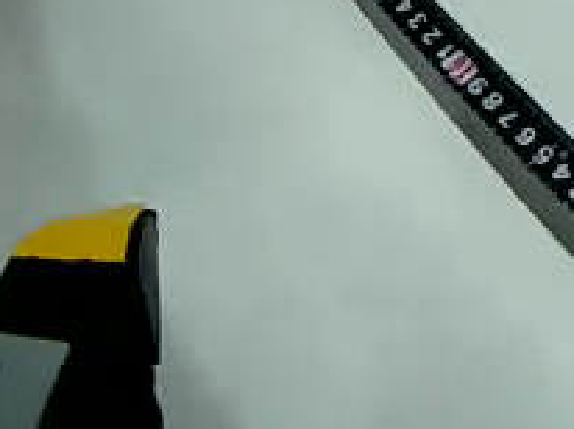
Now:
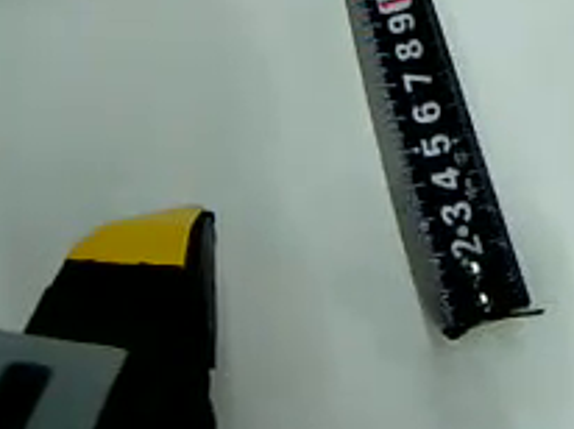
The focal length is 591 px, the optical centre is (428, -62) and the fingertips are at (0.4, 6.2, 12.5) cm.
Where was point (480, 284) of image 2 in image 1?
out of view
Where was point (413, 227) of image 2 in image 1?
[556, 212]
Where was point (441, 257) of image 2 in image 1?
out of view
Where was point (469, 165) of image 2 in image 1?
[572, 157]
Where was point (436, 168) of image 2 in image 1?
[551, 168]
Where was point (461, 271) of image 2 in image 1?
out of view
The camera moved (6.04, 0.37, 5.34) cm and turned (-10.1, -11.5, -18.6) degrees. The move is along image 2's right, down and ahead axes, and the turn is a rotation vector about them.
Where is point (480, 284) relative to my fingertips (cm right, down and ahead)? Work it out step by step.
Match in image 1: out of view, so can't triangulate
Depth ≈ 13.3 cm
Right of the camera ≈ 1.3 cm
Down from the camera ≈ 8.9 cm
From the fingertips = (right, down, depth) - fingertips = (1.3, 8.9, 13.3) - (0.4, 6.2, 12.5) = (0.9, 2.7, 0.8) cm
Between the fingers? no
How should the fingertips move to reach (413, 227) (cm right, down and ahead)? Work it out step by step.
Match in image 1: (556, 212)
Lens distortion: significant, but it mostly cancels in the depth
Corrected for the turn = (556, 212) rotated by (10.1, 11.5, 18.6) degrees = (593, 149)
Disparity in x = 593 - 413 = 180 px
Pixels from centre = 593 - 428 = 165 px
Depth = (focal length * move right - pixels from centre * move ahead) / disparity = (591 * 6.04 - 165 * 5.34) / 180 = (3569.64 - 881.1) / 180 = 2688.54 / 180 = 14.9 cm
Right of the camera ≈ -0.4 cm
Down from the camera ≈ 7.9 cm
From the fingertips = (right, down, depth) - fingertips = (-0.4, 7.9, 14.9) - (0.4, 6.2, 12.5) = (-0.8, 1.7, 2.4) cm
Between the fingers? no
